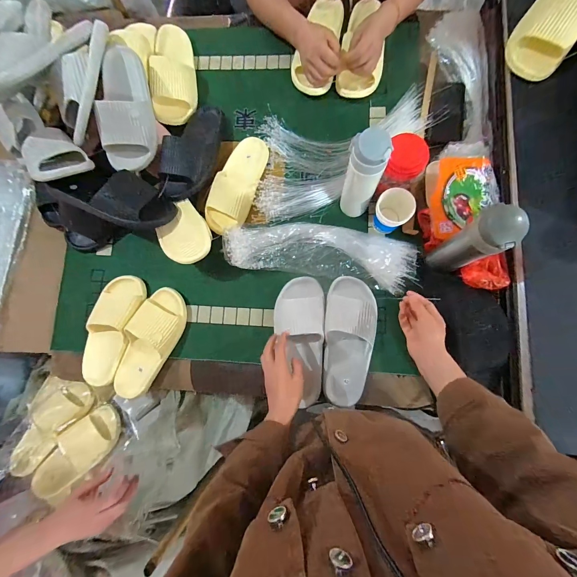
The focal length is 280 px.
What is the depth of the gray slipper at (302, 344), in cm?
60.1
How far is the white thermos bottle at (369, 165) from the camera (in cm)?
53.8
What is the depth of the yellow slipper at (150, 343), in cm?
62.9
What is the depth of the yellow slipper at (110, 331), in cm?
63.2
